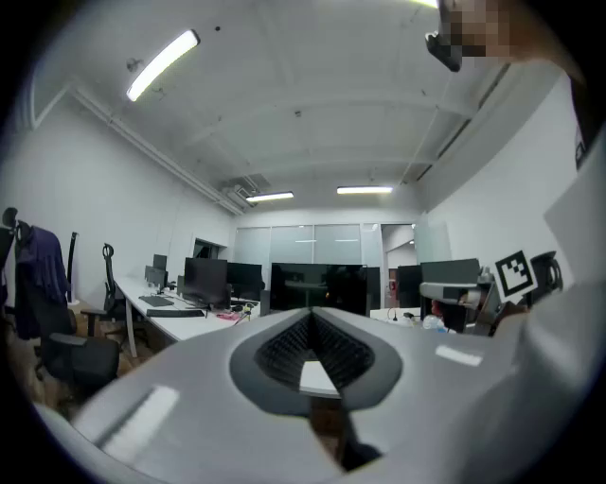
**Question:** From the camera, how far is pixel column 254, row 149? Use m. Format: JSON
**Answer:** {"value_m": 2.57}

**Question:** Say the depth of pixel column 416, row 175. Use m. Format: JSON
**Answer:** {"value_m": 2.98}

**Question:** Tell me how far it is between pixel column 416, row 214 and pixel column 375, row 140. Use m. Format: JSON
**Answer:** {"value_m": 2.10}

